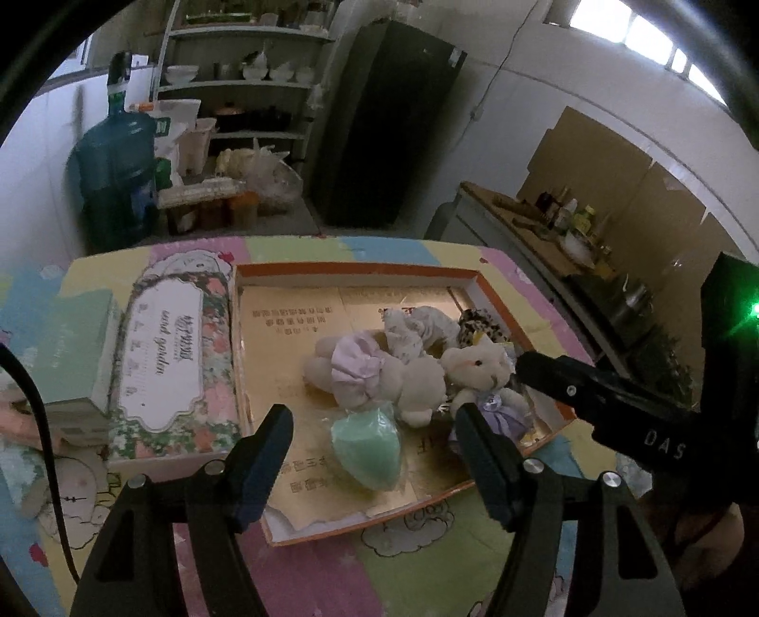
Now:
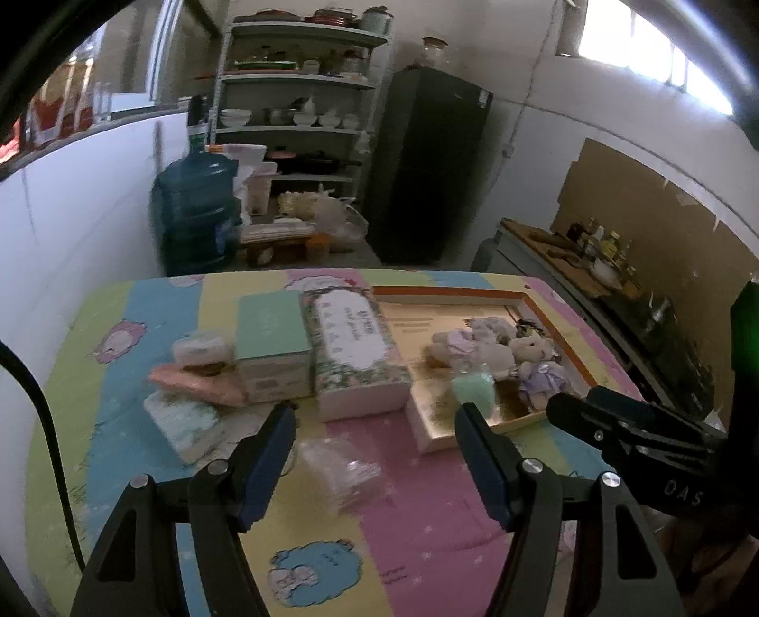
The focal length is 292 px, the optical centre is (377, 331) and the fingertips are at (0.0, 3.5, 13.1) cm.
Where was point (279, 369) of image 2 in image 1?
[73, 417]
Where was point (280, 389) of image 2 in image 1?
[91, 436]
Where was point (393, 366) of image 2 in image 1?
[205, 424]
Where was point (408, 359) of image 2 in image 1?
[271, 383]
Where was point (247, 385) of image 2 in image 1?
[55, 430]
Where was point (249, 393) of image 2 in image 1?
[65, 438]
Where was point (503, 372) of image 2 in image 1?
[422, 414]
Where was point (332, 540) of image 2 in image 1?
out of view
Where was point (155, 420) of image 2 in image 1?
out of view
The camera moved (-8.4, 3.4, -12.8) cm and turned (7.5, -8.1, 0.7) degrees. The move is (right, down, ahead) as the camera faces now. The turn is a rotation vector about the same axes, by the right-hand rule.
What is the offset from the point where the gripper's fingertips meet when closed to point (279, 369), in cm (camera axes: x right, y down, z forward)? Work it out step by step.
Match in image 1: (73, 417)
Lens distortion: too large to triangulate
Depth by eye ≈ 23.9 cm
Right of the camera ≈ -8.4 cm
Down from the camera ≈ 3.3 cm
From the fingertips = (right, down, depth) − fingertips = (-8.4, 3.3, 23.9) − (0.0, 3.5, 13.1) = (-8.4, -0.2, 10.8) cm
Is that point where the fingertips would close? no
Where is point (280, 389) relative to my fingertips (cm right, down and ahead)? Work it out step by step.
Match in image 1: (91, 436)
Lens distortion: too large to triangulate
Depth by eye ≈ 25.6 cm
Right of the camera ≈ -9.0 cm
Down from the camera ≈ 5.4 cm
From the fingertips = (right, down, depth) − fingertips = (-9.0, 5.4, 25.6) − (0.0, 3.5, 13.1) = (-9.0, 1.9, 12.5) cm
Is that point where the fingertips would close? no
